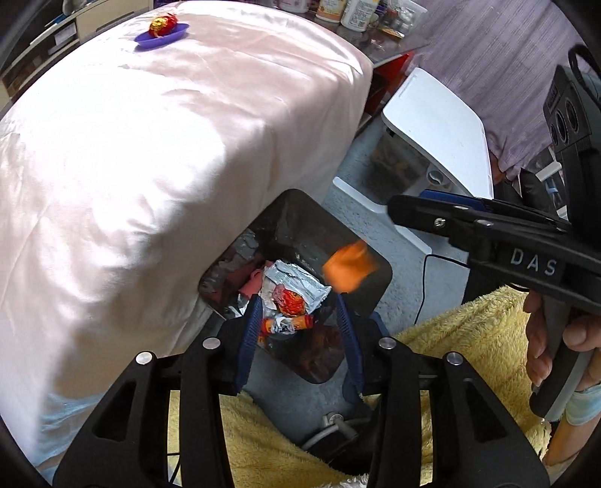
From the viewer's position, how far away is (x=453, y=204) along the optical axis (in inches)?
3.95

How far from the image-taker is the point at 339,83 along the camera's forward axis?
0.189m

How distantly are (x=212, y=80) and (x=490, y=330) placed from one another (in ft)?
1.309

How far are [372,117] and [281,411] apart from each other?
0.945m

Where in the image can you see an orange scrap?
(349, 268)

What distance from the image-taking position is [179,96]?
13.7 centimetres

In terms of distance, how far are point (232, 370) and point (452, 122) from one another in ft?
2.422

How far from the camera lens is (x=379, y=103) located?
0.662 metres

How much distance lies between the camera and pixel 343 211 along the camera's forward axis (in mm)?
599

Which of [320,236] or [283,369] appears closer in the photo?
[320,236]

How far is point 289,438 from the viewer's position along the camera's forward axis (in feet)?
1.216

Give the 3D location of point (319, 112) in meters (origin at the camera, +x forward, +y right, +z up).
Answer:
(0.190, 0.017, 0.120)

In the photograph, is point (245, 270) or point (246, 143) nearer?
point (246, 143)

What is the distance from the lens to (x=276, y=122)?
15.2 cm

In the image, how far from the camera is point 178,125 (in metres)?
0.127

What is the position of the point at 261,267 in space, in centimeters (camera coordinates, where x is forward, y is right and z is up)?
(47.1, -8.1, -5.3)

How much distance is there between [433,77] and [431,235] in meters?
0.634
